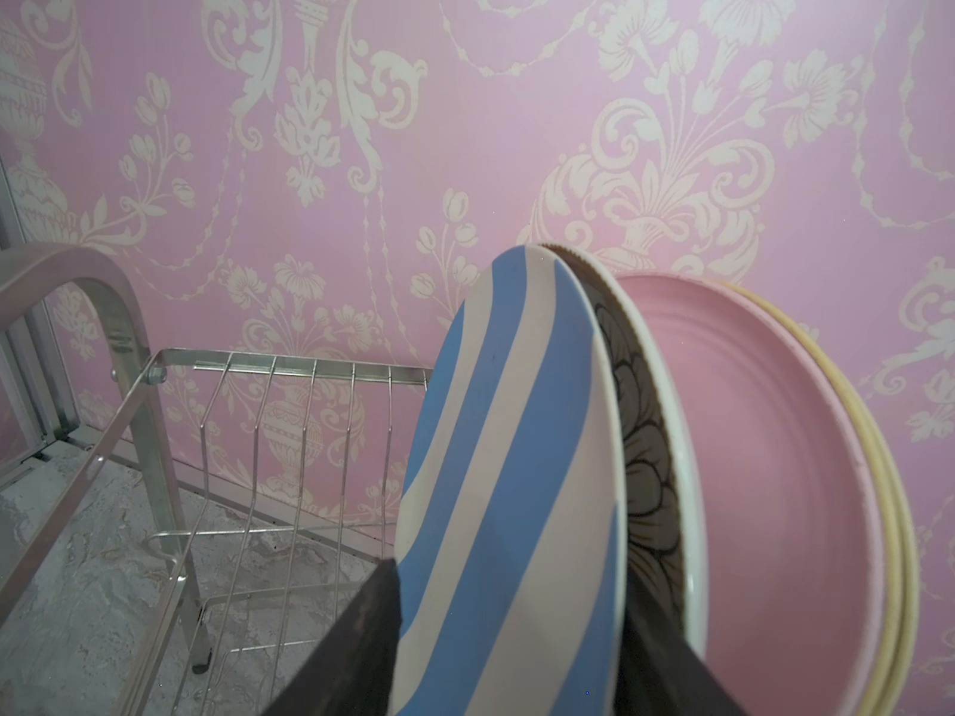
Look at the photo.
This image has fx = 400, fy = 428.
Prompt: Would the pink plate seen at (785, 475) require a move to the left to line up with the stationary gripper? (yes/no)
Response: yes

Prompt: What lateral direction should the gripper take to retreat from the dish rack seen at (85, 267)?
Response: right

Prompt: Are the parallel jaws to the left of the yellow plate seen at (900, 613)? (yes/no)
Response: yes

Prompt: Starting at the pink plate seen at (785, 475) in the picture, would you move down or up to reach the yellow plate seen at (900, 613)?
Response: down

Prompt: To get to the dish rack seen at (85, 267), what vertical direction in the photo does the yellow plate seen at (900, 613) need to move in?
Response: up

